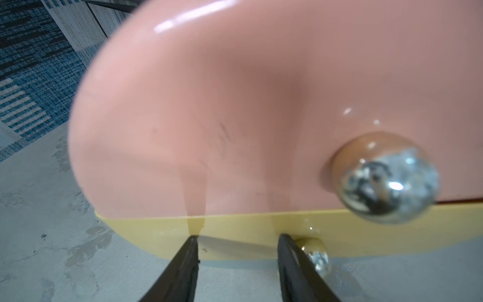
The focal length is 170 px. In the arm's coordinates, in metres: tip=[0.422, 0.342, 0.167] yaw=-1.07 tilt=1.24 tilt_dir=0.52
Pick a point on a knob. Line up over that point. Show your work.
Knob: at (316, 255)
Going straight down, the gripper lands at: (246, 289)
Offset right in the picture ~ 0.042 m
Offset up in the picture ~ -0.004 m
Picture right, in the arm's axes = (cos(yaw), sin(yaw)) = (cos(-1.07), sin(-1.07)) = (0.480, -0.877)
Picture up, in the arm's axes = (-sin(yaw), cos(yaw)) = (0.877, 0.480)
Move = offset right * picture right + offset up * picture up = 0.042 * (0.480, -0.877) + (-0.004) * (0.877, 0.480) = (0.017, -0.039) m
New position = tip + move = (0.422, 0.342) + (0.017, -0.039) = (0.439, 0.303) m
Length of the move = sqrt(0.017**2 + (-0.039)**2) = 0.043 m
Lined up before moving (within 0.02 m)? 0.043 >= 0.02, so no
